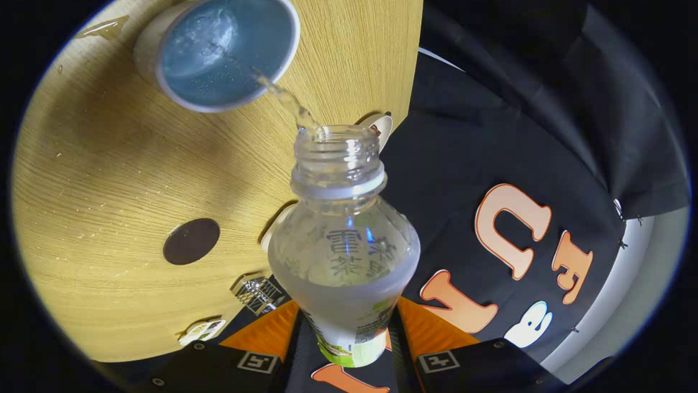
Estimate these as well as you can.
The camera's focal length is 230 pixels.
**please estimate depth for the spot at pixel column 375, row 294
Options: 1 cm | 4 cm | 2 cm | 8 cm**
8 cm

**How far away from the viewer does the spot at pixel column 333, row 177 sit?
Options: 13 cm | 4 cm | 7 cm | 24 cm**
7 cm

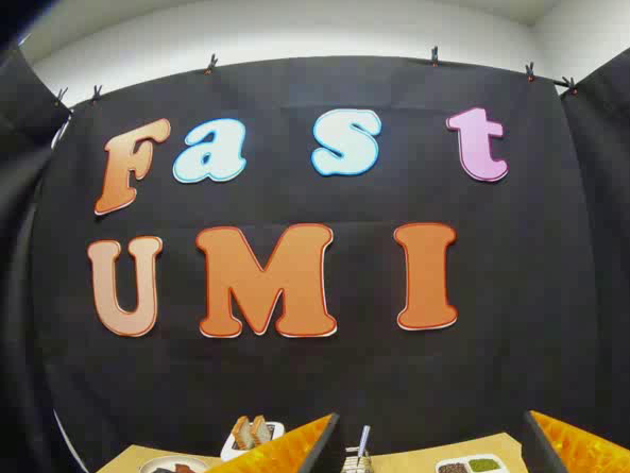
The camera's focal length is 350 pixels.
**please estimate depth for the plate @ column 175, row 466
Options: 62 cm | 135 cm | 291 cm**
62 cm

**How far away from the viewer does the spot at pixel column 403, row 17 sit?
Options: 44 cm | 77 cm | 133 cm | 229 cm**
133 cm

